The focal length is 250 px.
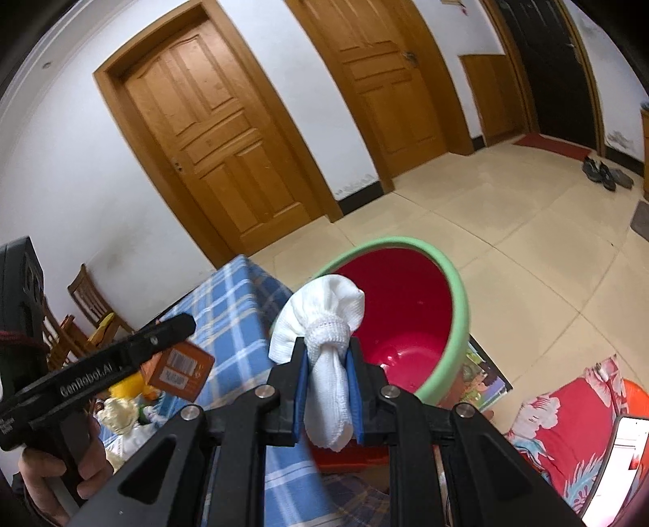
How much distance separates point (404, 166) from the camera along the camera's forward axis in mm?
1859

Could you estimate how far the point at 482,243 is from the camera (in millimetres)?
960

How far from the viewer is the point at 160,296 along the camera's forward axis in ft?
5.485

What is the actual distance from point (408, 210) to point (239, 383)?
4.766 feet

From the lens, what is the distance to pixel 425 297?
1.118 feet

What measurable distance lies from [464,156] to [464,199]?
2.621 ft

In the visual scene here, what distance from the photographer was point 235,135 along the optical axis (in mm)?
1444

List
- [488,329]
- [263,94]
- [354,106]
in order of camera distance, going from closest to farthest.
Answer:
1. [488,329]
2. [263,94]
3. [354,106]

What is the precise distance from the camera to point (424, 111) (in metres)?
1.630

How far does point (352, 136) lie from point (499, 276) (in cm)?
124.5

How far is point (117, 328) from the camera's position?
4.721 feet

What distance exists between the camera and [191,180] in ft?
5.008

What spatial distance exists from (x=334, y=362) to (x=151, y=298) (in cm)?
209.6

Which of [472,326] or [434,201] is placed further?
[434,201]

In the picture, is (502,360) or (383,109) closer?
(502,360)

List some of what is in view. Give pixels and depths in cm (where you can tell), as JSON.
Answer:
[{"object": "red floral cloth", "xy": [568, 430]}, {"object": "white sock", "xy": [325, 345], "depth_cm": 10.9}, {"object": "bin", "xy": [460, 316], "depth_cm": 19.5}]

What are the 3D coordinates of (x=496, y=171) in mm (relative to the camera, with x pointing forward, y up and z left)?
(1329, 783, -1214)

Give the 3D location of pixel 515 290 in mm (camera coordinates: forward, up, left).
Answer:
(721, -33, -699)
